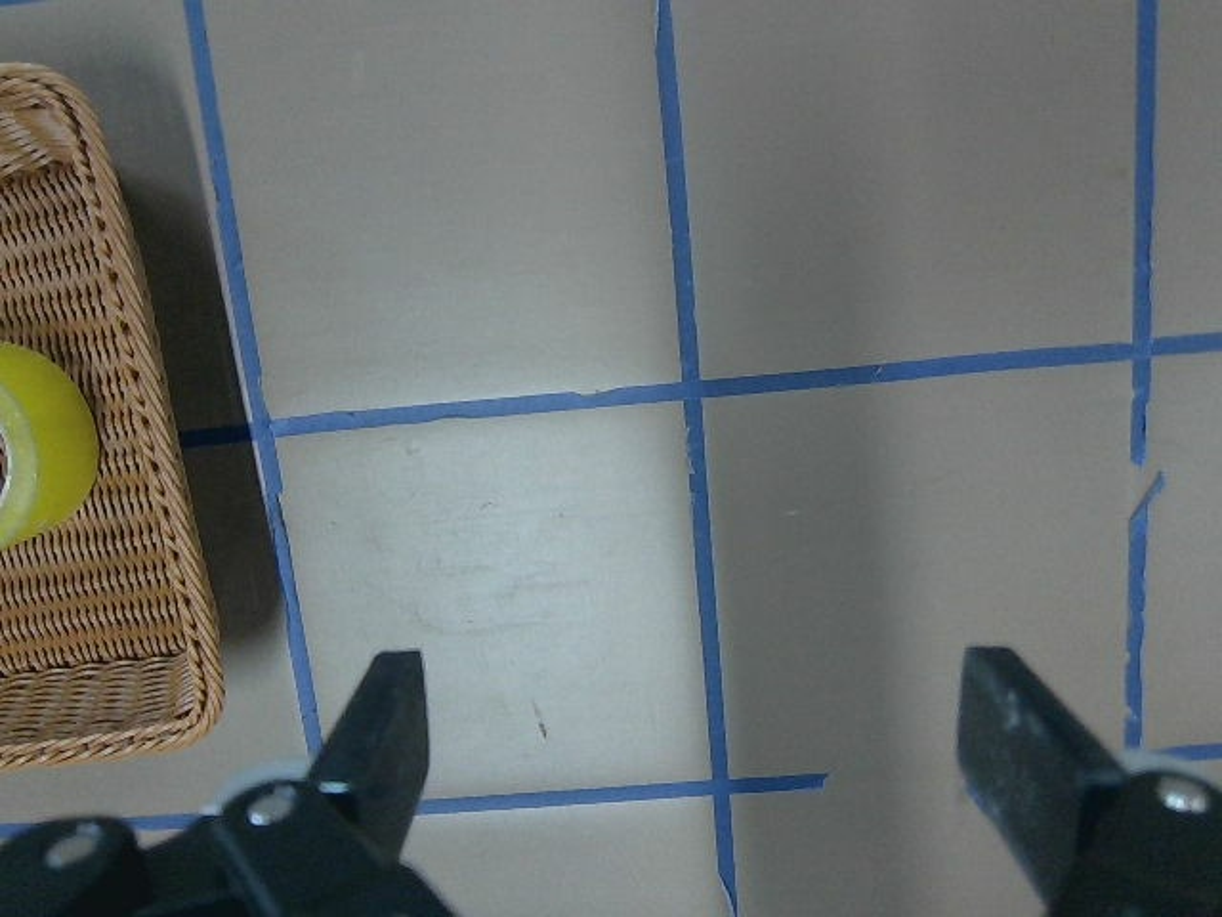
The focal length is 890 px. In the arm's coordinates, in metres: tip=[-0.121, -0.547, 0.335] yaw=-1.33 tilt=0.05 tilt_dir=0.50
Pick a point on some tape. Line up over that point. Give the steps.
Tape: pixel (48, 434)
Going straight down, the gripper lands at: (669, 429)
Error right in the image ≈ -0.313 m
Error up in the image ≈ 0.008 m
Image right, in the arm's axes = (cos(yaw), sin(yaw)) = (cos(-1.33), sin(-1.33)) = (0.238, -0.971)
Image up, in the arm's axes = (-sin(yaw), cos(yaw)) = (0.971, 0.238)
Move = error right × image right + error up × image up = -0.313 × (0.238, -0.971) + 0.008 × (0.971, 0.238) = (-0.067, 0.306) m
New position = tip + move = (-0.121, -0.547) + (-0.067, 0.306) = (-0.188, -0.241) m
Distance to move = √((-0.067)² + 0.306²) = 0.313 m
Lined up already (within 0.02 m)? 0.313 ≥ 0.02, so no
